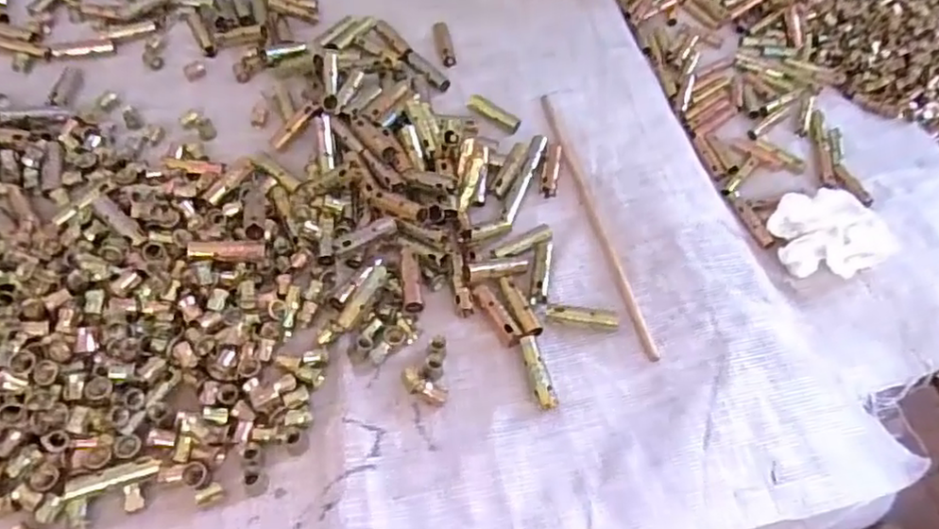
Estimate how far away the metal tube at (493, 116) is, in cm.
46.1
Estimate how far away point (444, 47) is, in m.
0.498
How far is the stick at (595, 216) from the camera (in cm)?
41.9
